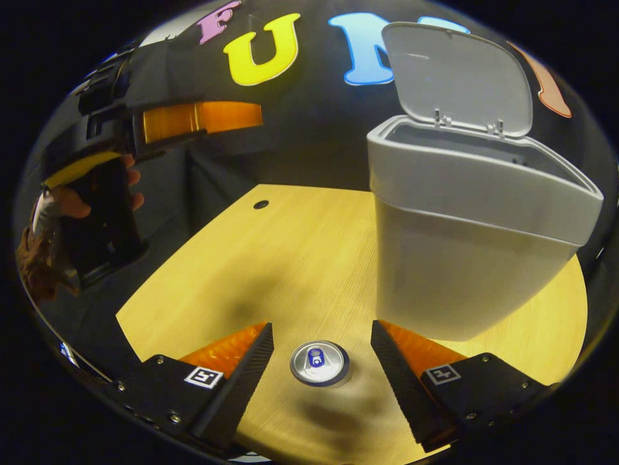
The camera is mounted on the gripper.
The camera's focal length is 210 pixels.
> What's the 3D distance the surface at (366, 168) to the surface at (211, 245)? I need it in centimeters. Write numbers in words.
forty-eight centimetres
> What's the length of the vector from the surface at (420, 308) to the surface at (414, 322)? I need it in centimeters. Write numbers in words.
four centimetres
> From the camera, how far is the surface at (366, 168)? I need it in centimeters. Write numbers in words.
fifty-five centimetres
> Find the distance between the surface at (414, 322) and the camera. I need it in centimeters. Write numbers in words.
twenty-four centimetres
> please estimate depth for the surface at (293, 265)
I need it in centimeters. Write numbers in words.
forty-two centimetres
